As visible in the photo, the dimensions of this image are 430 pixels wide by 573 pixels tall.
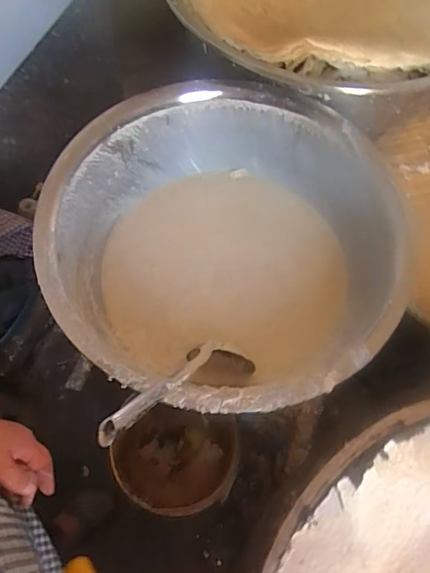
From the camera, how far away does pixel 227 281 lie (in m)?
0.82

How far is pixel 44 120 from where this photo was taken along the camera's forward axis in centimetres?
117.8

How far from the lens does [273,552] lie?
459 mm

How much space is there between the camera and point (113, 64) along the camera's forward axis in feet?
4.50

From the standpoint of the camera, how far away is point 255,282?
0.81 m

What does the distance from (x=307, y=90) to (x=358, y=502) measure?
0.64 meters

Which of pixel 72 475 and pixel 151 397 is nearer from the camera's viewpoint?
pixel 151 397

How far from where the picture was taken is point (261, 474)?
46.33 inches

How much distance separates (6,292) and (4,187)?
0.34m

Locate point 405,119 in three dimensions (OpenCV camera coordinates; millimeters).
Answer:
(389, -343, 920)

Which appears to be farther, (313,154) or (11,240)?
(11,240)

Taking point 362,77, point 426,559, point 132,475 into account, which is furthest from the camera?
point 132,475

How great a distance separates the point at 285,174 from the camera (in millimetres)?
892

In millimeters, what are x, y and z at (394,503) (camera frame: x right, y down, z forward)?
(187, 226, 468)

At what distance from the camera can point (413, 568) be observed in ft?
1.47

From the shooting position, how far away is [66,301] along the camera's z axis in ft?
2.03

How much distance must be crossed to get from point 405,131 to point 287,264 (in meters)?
0.44

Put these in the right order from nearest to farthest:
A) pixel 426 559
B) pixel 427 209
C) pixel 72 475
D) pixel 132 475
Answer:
pixel 426 559 → pixel 427 209 → pixel 132 475 → pixel 72 475

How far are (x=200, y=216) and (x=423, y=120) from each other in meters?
0.55

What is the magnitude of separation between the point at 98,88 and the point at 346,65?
0.81 m

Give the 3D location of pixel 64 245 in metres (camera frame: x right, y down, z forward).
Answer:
(-0.230, -0.064, 0.695)

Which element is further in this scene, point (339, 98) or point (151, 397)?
point (339, 98)

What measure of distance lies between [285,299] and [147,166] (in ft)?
1.18
